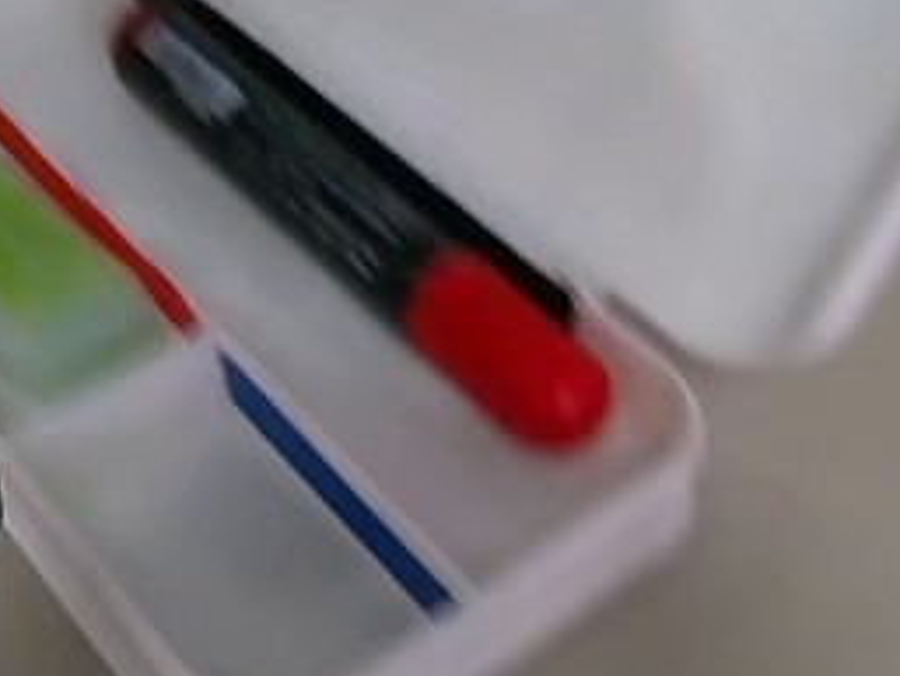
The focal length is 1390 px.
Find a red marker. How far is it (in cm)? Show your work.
Pixel: (453, 306)
Edges: (324, 262), (390, 189)
Size in the image = √((390 − 324)² + (262 − 189)²) = 98 px
Physical size ≈ 1.6 cm
Distance = focal length × physical size ÷ size in the image = 1390 × 1.6 ÷ 98 = 22.7 cm
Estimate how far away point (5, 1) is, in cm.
29.5
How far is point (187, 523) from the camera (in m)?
0.204
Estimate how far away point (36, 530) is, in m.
0.194
